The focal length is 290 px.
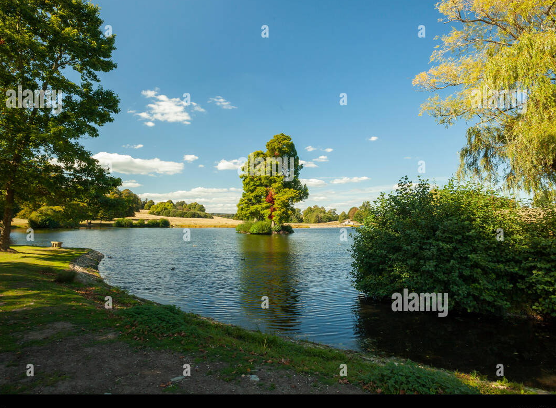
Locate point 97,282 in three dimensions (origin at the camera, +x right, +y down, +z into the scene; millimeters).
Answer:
(-10863, 4714, 17376)

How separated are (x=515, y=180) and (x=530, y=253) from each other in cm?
517

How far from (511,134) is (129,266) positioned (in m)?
30.3

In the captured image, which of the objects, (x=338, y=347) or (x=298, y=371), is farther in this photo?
(x=338, y=347)

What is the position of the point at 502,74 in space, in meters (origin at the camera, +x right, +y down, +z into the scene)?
(11.22, -6.55, 14.98)

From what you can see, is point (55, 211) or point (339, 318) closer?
point (339, 318)

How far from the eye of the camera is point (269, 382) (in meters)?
6.24

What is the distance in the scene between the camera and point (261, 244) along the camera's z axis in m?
47.1

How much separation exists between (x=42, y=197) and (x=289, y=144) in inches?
1945

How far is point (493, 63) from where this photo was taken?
1545cm

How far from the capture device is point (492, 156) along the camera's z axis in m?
18.5

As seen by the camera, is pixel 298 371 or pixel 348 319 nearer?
pixel 298 371

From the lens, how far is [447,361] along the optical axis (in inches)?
405

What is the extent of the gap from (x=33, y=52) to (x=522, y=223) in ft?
97.6

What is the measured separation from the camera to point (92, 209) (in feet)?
68.2

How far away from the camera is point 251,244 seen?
4693 centimetres

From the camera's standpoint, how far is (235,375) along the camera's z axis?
6.45 metres

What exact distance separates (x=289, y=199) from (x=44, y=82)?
49243mm

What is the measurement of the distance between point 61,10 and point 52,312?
844 inches

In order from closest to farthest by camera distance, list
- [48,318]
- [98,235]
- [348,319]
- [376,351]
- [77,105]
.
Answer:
1. [48,318]
2. [376,351]
3. [348,319]
4. [77,105]
5. [98,235]

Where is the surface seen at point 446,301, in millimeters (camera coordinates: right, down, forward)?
(7639, 4459, 13991)

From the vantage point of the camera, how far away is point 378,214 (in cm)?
1751

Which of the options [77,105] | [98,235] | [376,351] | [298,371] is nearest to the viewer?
[298,371]
